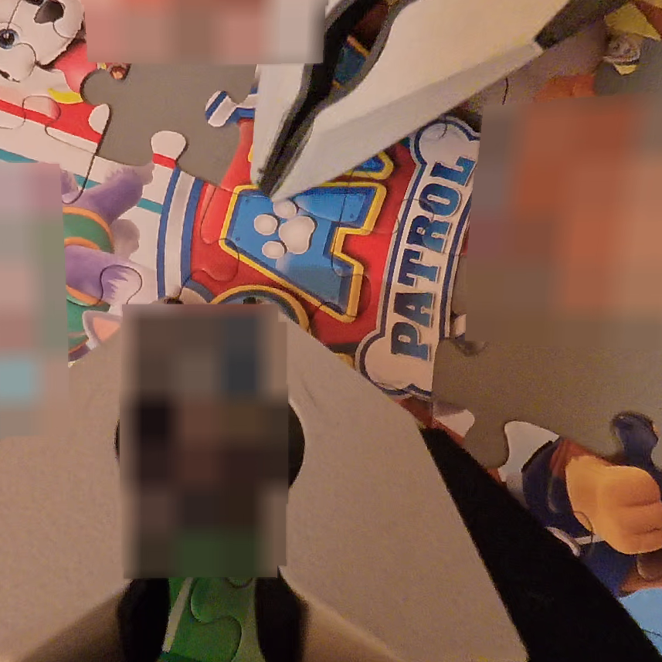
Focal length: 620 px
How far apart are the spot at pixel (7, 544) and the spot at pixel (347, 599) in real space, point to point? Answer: 4.1 cm
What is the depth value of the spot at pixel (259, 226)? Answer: 16.0 cm
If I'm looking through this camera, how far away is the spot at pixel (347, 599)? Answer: 7.0 cm
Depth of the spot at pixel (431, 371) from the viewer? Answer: 16.0 cm
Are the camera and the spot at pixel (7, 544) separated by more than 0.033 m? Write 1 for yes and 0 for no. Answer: 1
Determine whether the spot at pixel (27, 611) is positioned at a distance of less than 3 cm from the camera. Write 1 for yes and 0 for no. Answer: 0
